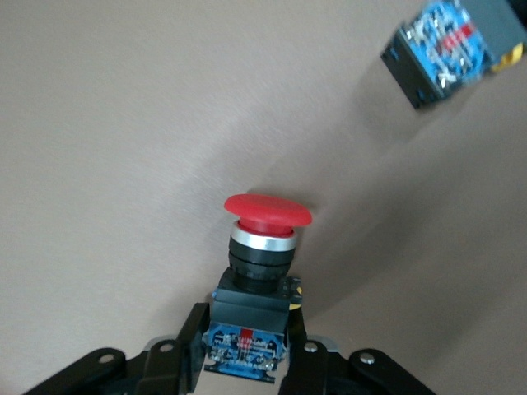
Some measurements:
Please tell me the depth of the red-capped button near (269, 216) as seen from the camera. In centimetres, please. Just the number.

12.8

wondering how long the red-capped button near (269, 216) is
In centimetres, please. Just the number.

3.6

